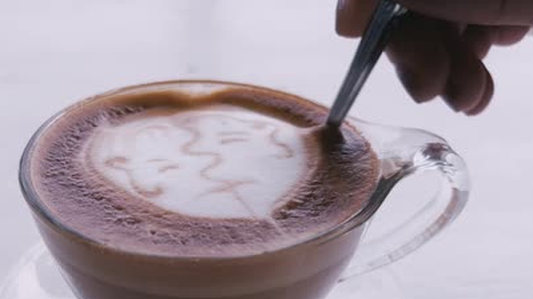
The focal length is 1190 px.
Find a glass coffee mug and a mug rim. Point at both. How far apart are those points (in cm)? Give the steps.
Glass coffee mug: pixel (237, 294), depth ≈ 29.0 cm
Mug rim: pixel (190, 258), depth ≈ 28.2 cm
Difference in the image plane ≈ 1.5 cm
Depth difference = 29.0 − 28.2 = 0.8 cm
Distance = √(difference in the image plane² + depth difference²) = √(1.5² + 0.8²) = 1.7 cm
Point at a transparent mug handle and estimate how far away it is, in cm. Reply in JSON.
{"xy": [397, 168], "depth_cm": 31.6}
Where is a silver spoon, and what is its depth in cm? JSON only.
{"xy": [365, 58], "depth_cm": 32.9}
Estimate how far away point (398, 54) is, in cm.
35.0
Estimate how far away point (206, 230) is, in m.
0.296
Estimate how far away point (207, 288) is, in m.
0.287
